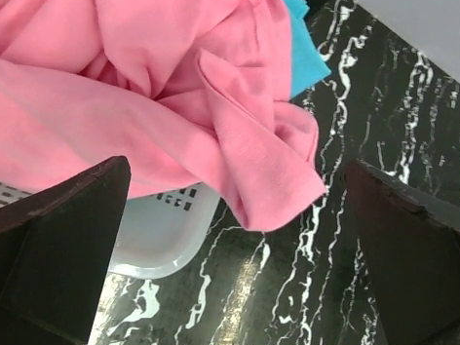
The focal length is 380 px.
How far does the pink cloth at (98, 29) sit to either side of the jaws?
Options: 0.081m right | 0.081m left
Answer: 0.081m left
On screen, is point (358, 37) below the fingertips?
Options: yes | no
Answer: no
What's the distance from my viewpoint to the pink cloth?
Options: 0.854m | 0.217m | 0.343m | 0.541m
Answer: 0.217m
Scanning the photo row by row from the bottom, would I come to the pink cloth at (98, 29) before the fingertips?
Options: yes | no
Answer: no
